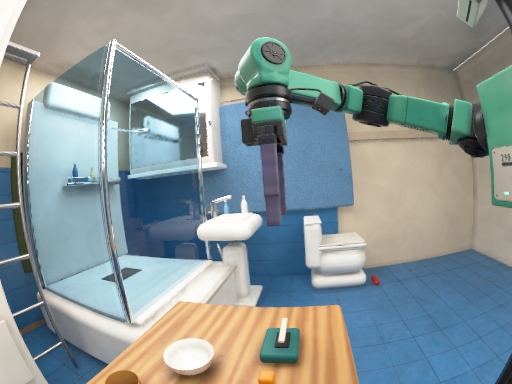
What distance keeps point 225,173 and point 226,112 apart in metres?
0.777

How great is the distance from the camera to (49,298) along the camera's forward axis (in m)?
1.190

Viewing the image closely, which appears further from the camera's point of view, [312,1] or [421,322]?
[312,1]

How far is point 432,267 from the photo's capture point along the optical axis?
2123 mm

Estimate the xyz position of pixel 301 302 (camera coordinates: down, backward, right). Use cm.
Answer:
(109.2, -203.6, 45.0)

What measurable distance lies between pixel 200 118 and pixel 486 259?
4.099 m

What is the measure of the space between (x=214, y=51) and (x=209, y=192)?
1702 millimetres

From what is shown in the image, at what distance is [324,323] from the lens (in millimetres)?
561

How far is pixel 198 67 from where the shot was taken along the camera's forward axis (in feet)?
7.909

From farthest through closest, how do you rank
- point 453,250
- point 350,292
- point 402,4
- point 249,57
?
point 453,250 > point 350,292 > point 402,4 > point 249,57

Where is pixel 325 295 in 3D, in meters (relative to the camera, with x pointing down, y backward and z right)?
(1.067, -2.104, 0.716)

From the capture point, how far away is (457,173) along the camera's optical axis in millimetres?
2271

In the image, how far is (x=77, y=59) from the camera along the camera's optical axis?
158.9 centimetres

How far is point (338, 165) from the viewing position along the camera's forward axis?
2.506 meters

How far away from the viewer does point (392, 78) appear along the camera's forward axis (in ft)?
7.876

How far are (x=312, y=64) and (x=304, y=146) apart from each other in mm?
1146

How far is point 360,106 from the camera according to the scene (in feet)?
1.393

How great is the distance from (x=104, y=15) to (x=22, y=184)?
5.645 ft

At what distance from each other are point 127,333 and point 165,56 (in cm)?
256.4

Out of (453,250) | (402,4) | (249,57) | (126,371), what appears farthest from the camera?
(453,250)

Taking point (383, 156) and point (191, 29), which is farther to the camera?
point (383, 156)

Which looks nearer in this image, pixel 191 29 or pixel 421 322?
pixel 421 322

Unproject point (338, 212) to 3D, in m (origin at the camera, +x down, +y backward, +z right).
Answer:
(0.251, -2.656, 1.011)
